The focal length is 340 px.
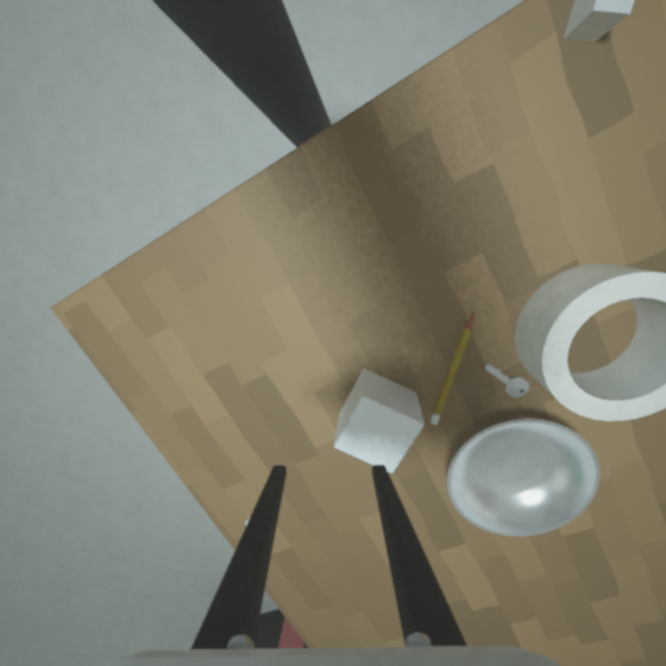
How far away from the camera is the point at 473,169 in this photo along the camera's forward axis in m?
0.25

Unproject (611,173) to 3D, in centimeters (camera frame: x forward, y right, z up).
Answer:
(23.9, 19.9, 11.4)

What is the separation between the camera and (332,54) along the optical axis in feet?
3.33

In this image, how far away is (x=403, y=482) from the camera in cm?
34.0

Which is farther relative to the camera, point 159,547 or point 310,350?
point 159,547

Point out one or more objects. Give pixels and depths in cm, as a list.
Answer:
- key (510, 383): 29.2 cm
- cube (378, 421): 26.1 cm
- bowl (522, 476): 31.9 cm
- pen (452, 370): 29.1 cm
- block (595, 18): 19.6 cm

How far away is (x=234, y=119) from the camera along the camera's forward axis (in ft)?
3.60

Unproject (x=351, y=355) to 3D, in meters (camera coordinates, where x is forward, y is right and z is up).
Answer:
(0.303, 0.017, -0.020)

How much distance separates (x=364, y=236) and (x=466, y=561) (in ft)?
1.18

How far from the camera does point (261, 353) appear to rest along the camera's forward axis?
313 mm

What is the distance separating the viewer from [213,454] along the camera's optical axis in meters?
0.36

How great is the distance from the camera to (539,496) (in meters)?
0.32

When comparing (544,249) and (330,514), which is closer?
(544,249)

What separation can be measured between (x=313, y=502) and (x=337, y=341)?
0.19 metres

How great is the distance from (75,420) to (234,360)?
5.594 feet

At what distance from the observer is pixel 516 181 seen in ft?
0.81

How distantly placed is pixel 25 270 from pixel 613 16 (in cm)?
181.5

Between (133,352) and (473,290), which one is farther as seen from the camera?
(133,352)
